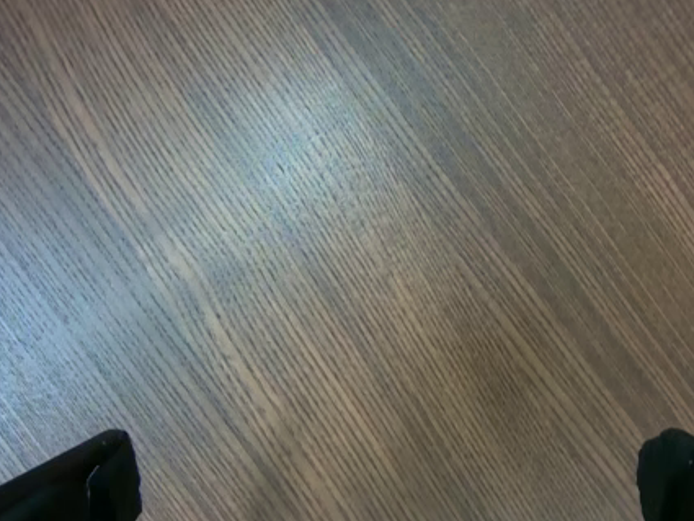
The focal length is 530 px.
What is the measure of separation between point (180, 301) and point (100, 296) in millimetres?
30

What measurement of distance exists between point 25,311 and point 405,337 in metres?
0.144

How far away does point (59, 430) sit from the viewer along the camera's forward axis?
209 millimetres

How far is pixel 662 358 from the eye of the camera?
198 millimetres

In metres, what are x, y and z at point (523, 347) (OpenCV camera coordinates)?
(0.069, 0.034, 0.201)

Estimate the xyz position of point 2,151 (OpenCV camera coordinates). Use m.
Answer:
(-0.130, -0.041, 0.214)

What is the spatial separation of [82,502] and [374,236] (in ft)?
0.461

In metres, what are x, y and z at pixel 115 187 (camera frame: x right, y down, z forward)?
(-0.087, -0.028, 0.211)

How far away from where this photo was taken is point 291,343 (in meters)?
0.206

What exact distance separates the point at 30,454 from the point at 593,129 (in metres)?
0.250

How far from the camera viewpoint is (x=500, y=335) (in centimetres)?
20.1

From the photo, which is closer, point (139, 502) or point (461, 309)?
point (139, 502)

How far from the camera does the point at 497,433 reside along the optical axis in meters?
0.200

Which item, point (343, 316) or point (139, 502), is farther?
point (343, 316)

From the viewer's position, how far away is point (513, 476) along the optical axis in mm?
200

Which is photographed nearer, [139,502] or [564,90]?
[139,502]

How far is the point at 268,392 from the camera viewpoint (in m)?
0.205

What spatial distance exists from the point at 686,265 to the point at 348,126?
0.145 m

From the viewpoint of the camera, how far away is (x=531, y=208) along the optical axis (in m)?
0.202

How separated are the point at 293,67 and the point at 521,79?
3.52 inches

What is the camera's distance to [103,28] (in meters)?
0.213
